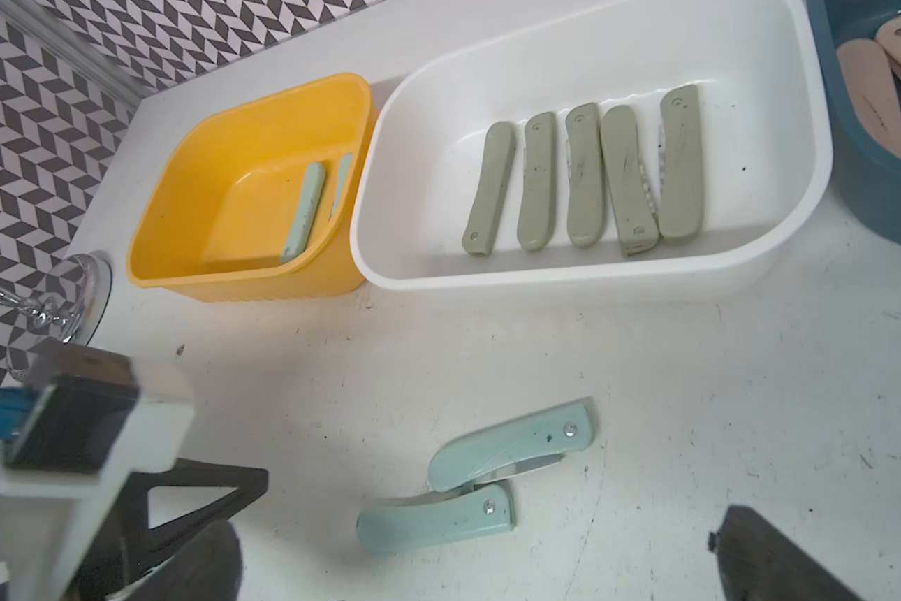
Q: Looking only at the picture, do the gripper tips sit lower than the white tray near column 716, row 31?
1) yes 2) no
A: 1)
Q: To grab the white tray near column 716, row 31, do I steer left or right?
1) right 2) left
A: 1)
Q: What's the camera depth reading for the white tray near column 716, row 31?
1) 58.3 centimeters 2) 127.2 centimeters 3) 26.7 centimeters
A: 3)
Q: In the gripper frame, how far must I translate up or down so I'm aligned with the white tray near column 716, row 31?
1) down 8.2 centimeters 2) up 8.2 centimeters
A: 2)
